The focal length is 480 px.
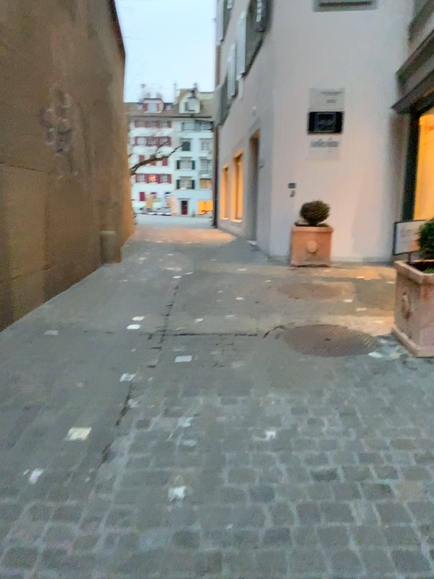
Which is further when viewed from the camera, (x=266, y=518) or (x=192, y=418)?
(x=192, y=418)

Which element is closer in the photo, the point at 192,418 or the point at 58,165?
the point at 192,418

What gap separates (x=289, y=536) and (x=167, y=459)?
0.64 m

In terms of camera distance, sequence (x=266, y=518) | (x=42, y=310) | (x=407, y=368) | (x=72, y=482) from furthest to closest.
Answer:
(x=42, y=310), (x=407, y=368), (x=72, y=482), (x=266, y=518)

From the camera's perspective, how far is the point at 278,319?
393 centimetres

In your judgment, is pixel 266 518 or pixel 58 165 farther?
pixel 58 165

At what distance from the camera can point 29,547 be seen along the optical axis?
5.12 feet

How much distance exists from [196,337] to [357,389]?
4.19 feet

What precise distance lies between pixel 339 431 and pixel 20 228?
2.88m

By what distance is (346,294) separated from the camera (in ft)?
15.6

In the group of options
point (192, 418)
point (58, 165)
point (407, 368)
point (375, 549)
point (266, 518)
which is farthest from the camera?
point (58, 165)

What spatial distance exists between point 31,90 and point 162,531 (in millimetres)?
3675

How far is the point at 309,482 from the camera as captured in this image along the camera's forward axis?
1869mm

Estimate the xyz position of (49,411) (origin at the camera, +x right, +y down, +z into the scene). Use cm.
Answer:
(-83, 64, 240)

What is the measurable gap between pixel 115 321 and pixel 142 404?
143 centimetres

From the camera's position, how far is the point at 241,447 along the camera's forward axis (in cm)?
210

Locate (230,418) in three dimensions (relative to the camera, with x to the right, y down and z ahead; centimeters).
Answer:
(7, 67, 236)

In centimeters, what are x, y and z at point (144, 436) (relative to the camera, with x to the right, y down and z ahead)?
(-33, 71, 222)

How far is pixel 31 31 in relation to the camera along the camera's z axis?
4.08 m

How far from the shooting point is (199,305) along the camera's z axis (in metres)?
4.33

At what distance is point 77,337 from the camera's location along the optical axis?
3.42 metres

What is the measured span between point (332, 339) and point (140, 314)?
1.61 m

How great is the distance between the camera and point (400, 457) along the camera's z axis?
6.64 feet
